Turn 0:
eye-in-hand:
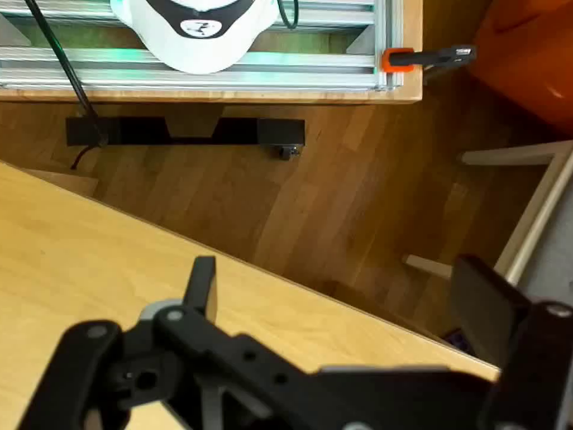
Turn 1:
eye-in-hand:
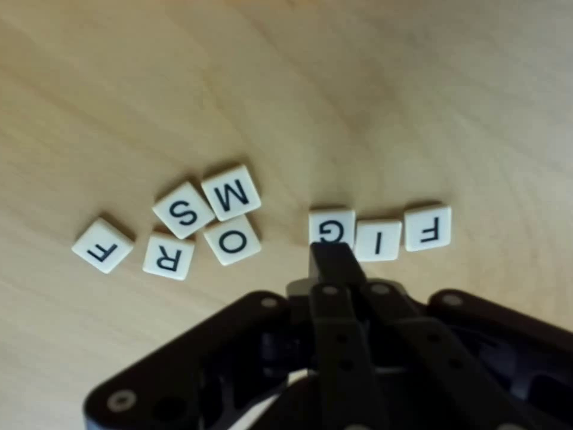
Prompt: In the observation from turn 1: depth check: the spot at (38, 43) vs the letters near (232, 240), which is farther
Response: The more distant is the letters near (232, 240).

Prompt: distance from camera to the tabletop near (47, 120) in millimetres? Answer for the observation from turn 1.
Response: Depth: 152mm.

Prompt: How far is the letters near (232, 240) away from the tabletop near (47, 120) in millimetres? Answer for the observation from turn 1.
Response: Just about 82mm.

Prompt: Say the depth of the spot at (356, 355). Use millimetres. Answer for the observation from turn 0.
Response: About 594mm from the camera.

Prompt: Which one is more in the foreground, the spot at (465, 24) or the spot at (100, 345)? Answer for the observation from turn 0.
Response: Going with the spot at (100, 345).

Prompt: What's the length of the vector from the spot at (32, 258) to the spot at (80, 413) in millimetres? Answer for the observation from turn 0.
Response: Looks like 502mm.

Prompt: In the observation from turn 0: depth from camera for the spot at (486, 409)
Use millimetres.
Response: Somewhere near 77mm.

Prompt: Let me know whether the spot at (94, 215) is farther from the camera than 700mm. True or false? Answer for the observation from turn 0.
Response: false

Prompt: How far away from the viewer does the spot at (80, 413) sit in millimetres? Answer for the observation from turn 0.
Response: Looks like 79mm.

